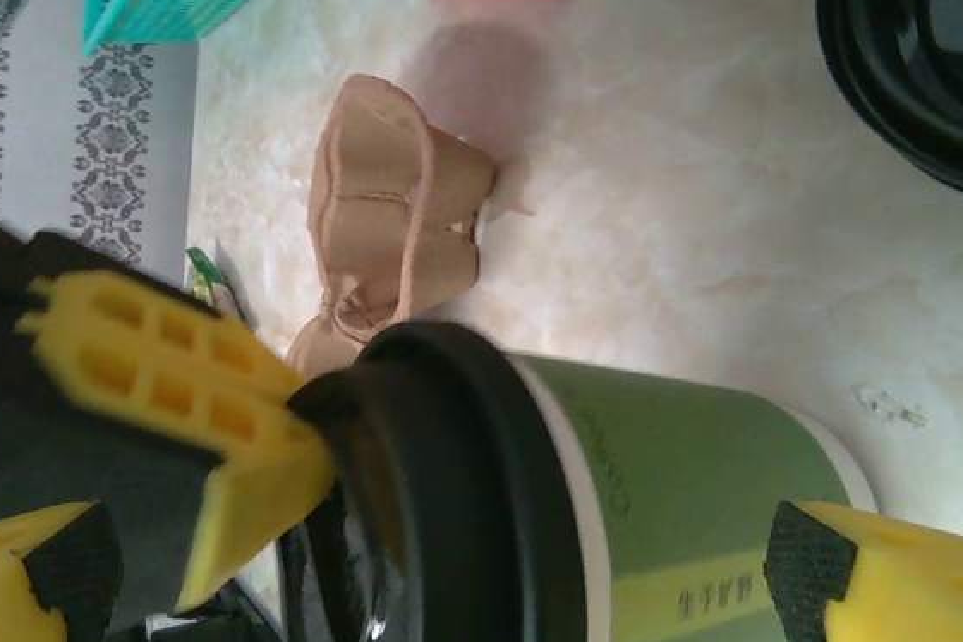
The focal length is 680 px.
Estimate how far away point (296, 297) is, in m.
0.458
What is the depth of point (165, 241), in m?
0.748
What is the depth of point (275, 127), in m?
0.505
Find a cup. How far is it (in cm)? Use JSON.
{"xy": [690, 524], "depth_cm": 11.7}
